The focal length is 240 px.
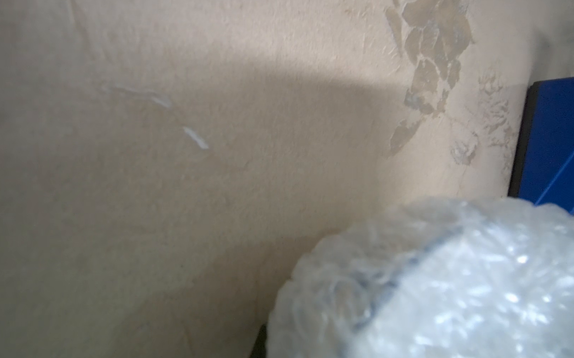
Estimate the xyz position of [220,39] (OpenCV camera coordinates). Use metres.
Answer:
(-0.022, -0.042, 0.078)

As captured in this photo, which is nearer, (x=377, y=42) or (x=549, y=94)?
(x=377, y=42)

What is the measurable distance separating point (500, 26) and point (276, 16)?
0.200 meters

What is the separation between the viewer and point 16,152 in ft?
0.192

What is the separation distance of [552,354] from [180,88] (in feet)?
0.446

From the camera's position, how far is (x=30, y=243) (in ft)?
0.202

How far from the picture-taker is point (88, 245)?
0.223 ft

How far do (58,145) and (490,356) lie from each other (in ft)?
0.417

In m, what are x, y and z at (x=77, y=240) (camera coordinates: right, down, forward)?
(-0.057, 0.016, 0.066)

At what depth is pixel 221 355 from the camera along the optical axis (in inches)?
3.69

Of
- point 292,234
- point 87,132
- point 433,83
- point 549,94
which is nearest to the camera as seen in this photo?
point 87,132

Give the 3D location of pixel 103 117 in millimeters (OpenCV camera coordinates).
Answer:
(-50, -16, 66)

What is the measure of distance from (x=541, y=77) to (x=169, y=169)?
1.185ft

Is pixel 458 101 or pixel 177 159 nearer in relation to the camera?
pixel 177 159

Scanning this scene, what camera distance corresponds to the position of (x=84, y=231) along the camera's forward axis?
0.067 metres

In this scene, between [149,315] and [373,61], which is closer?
[149,315]

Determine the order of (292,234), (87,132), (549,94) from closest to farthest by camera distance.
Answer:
(87,132)
(292,234)
(549,94)

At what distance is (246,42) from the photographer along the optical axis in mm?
83

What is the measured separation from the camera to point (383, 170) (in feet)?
0.431

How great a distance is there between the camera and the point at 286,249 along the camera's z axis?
103 millimetres

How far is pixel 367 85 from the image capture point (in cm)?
11.6

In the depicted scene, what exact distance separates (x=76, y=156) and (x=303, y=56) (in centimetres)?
8.0

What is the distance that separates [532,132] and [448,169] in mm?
150
